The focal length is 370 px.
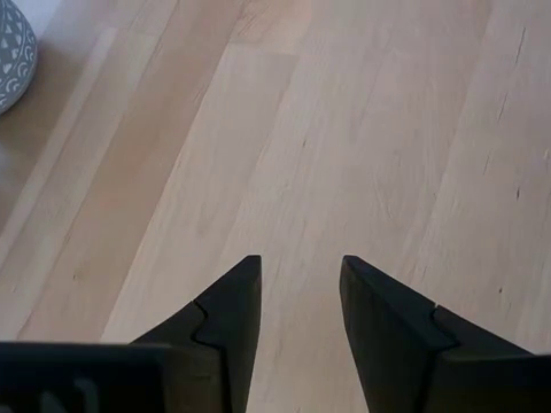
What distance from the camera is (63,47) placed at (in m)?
0.25

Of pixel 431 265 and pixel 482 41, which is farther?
pixel 482 41

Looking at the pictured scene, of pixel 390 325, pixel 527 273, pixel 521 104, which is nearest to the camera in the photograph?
pixel 390 325

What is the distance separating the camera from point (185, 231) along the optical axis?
204 millimetres

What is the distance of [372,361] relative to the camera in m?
0.08

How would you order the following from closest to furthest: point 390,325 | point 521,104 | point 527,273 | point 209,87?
point 390,325, point 527,273, point 521,104, point 209,87

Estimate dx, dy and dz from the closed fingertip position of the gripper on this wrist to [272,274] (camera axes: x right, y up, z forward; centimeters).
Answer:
(-0.7, -1.5, 8.1)

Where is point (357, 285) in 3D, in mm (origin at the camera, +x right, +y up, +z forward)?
(19, -19, 89)

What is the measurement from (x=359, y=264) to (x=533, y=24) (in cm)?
19.5

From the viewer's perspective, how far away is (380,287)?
0.08 meters

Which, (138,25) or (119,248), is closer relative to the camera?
(119,248)

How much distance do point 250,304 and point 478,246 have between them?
134mm

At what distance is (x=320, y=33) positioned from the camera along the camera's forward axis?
0.737 feet

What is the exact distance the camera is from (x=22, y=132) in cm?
24.0

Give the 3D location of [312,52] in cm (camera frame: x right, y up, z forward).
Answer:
(2.2, 9.1, 22.2)

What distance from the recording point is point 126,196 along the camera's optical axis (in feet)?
0.71

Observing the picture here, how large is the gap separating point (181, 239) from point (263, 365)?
7.9 cm

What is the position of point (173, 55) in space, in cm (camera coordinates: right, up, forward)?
(-6.6, 9.7, 23.7)

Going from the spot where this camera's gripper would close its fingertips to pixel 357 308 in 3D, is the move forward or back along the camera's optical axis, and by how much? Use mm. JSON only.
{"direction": "back", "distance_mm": 20}

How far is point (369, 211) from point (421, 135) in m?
0.05

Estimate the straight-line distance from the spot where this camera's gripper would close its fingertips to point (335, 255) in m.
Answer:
0.08

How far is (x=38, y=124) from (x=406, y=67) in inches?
9.20

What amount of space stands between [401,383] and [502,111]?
6.95 inches

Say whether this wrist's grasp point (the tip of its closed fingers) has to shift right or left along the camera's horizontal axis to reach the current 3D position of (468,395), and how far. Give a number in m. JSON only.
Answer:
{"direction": "right", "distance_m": 0.021}

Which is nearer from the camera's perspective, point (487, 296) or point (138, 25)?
point (487, 296)

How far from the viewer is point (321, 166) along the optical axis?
0.20 m

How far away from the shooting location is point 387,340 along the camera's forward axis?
0.242 feet
